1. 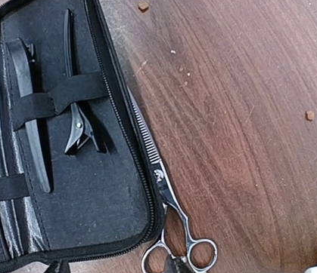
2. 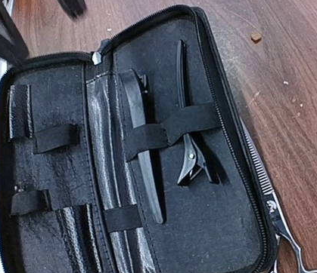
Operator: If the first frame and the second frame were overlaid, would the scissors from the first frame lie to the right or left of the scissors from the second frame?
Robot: Left
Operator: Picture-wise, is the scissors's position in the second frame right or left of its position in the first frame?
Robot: Right
